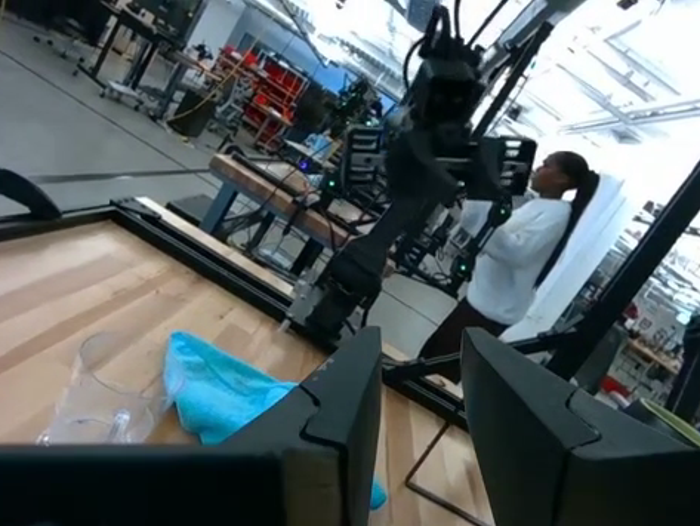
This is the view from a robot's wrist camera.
Query: Camera-to-spot at pixel (125, 64) range? (in metres) Roughly is fine.
Result: 5.6 m
Query: Find the depth of the person at (515, 251). (in metres) Roughly is fine.
Result: 2.1 m
Query: depth check: the spot at pixel (481, 289) vs the spot at pixel (354, 61), which is farther
Result: the spot at pixel (354, 61)
Query: Find the distance between the person at (515, 251) and the spot at pixel (354, 61). (in metres) Roughly is fine.
Result: 3.7 m
